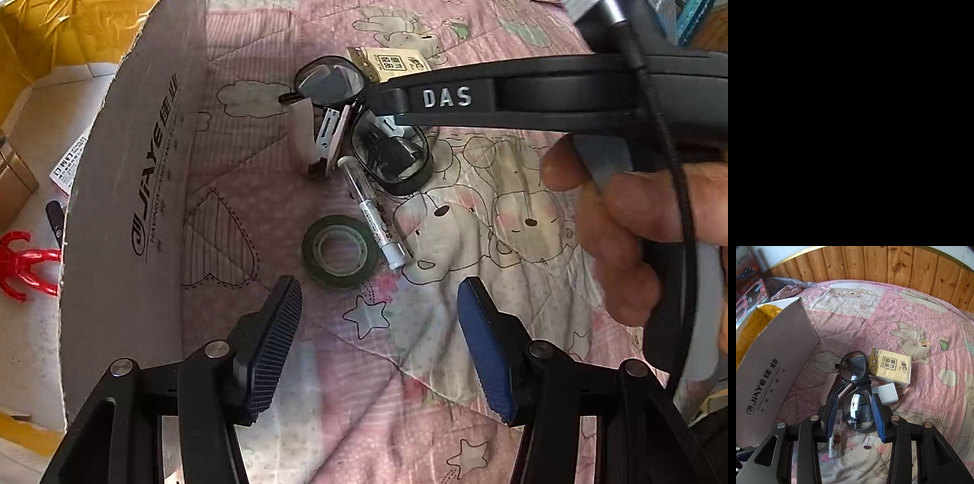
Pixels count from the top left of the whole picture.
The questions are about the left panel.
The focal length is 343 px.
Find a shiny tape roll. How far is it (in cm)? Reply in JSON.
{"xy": [341, 251], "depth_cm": 21.1}
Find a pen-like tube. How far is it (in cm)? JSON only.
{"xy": [377, 220], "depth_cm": 21.6}
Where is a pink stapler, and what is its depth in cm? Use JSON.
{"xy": [318, 140], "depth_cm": 23.4}
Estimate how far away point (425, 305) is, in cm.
20.9
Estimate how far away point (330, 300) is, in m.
0.198
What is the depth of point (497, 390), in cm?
7.2
